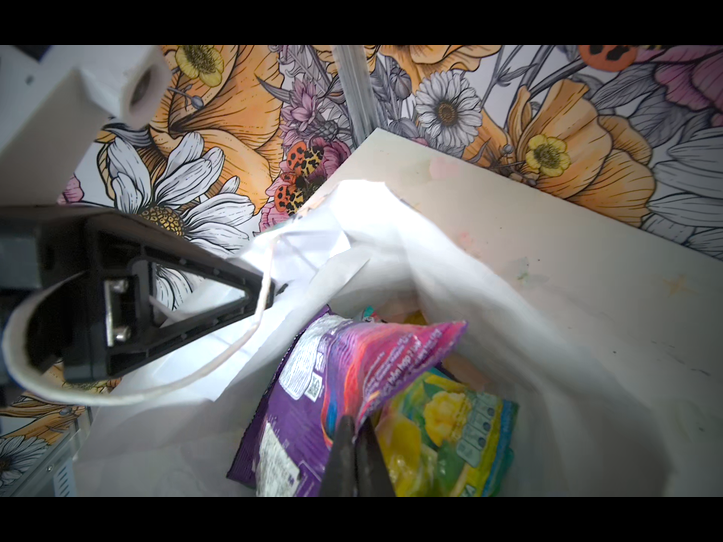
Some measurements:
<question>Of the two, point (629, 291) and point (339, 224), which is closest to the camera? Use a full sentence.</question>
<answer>Of the two, point (629, 291) and point (339, 224), the one nearest the camera is point (339, 224).</answer>
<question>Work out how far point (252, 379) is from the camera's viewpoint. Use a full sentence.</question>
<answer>In camera coordinates, point (252, 379) has a depth of 181 millimeters.</answer>
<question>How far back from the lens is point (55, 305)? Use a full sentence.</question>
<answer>Seen from the camera, point (55, 305) lies at a depth of 95 millimeters.</answer>
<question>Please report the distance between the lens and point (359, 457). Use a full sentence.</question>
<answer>Measured from the camera, point (359, 457) is 69 millimeters away.</answer>
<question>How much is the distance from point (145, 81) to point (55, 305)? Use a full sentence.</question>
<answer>The distance from point (145, 81) to point (55, 305) is 90 millimeters.</answer>
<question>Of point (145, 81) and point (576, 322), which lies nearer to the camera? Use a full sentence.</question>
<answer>The nearer to the camera, of point (145, 81) and point (576, 322), is point (145, 81).</answer>
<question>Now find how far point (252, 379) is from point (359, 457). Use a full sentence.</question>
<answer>Taking depth into account, point (359, 457) and point (252, 379) are 136 millimeters apart.</answer>
